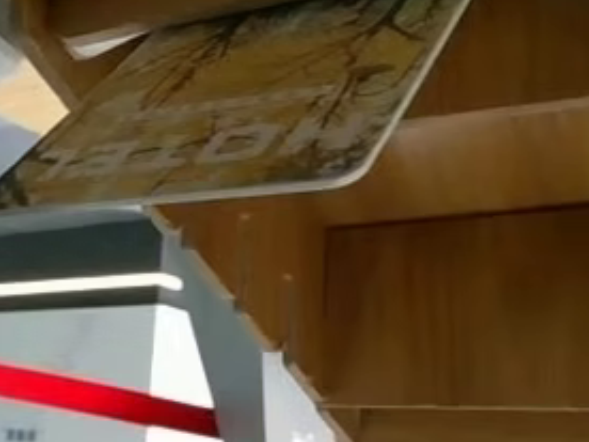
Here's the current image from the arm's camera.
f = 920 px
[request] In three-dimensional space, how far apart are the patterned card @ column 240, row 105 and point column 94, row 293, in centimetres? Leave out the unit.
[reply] 338.1
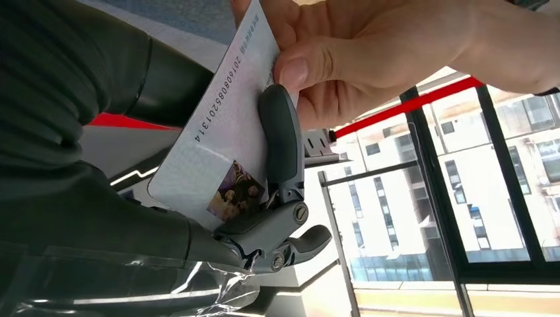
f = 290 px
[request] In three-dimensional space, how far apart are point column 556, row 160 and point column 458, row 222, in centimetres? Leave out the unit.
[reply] 103.4
